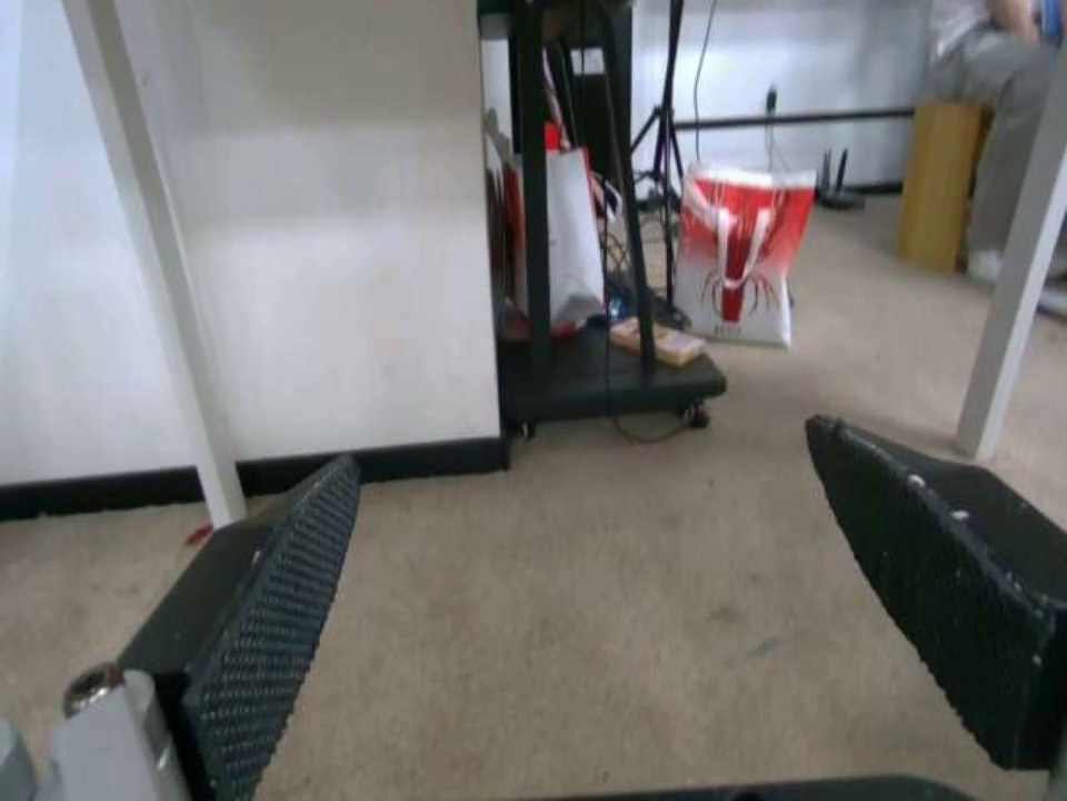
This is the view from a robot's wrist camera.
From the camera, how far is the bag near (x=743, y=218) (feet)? 4.0 feet
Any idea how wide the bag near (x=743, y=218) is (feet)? 0.8 feet
